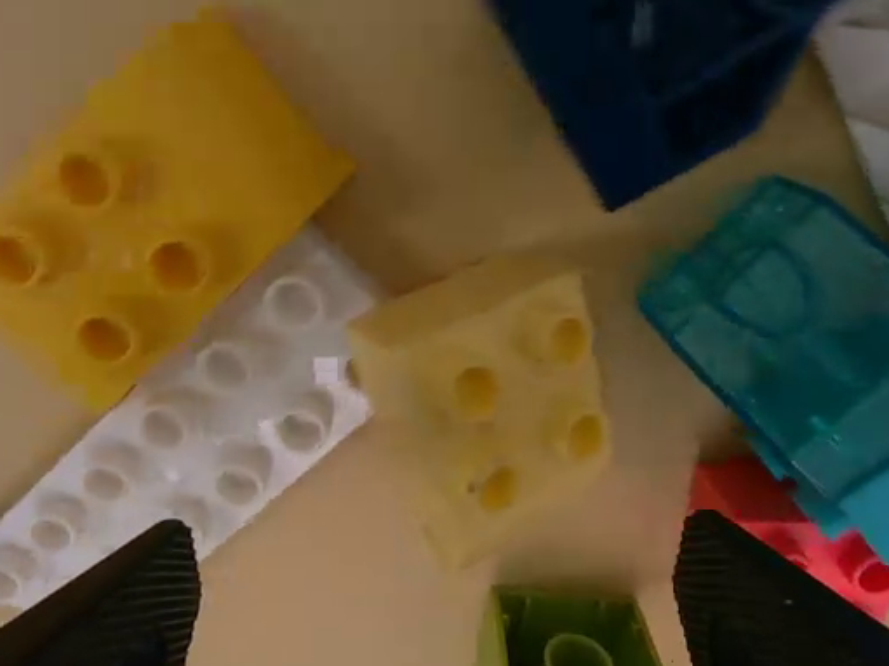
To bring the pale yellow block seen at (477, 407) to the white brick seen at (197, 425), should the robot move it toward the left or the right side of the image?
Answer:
left
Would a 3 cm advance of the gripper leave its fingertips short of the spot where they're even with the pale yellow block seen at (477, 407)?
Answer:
no
